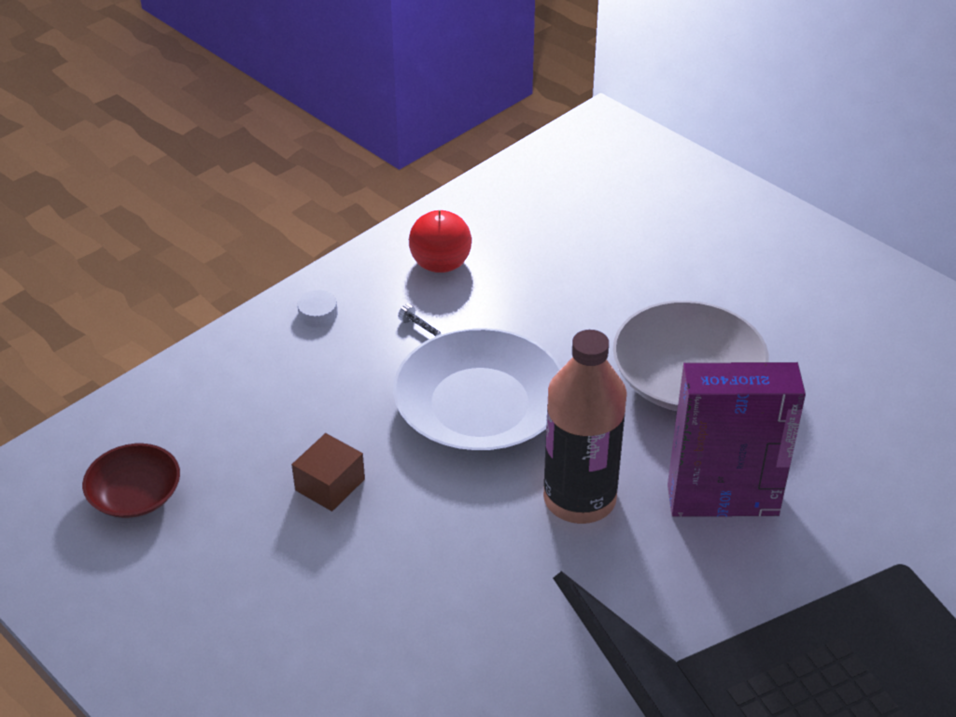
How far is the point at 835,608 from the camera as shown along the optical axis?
120.4 cm

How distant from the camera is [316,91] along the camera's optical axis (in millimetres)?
2798

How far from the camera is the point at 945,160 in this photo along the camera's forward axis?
1455mm

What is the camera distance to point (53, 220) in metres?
2.621

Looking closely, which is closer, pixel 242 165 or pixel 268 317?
pixel 268 317

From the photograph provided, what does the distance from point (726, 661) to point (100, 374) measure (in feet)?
4.702

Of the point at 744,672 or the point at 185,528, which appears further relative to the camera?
the point at 185,528

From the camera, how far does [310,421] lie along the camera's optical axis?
137.7 cm

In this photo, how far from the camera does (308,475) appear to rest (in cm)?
128.4

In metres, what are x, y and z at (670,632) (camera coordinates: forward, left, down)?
(1.202, -0.159, 0.226)

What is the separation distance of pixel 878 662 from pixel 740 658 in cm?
11.0

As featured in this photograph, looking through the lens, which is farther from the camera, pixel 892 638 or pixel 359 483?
pixel 359 483

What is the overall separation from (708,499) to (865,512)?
14.6 centimetres

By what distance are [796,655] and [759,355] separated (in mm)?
333

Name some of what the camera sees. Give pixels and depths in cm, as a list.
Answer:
- bolt (411, 316): 146.6 cm
- box (734, 438): 122.1 cm

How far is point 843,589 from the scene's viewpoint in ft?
3.997

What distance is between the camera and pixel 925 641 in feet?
3.871

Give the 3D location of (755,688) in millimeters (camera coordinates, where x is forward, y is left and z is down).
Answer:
(1147, -219, 260)
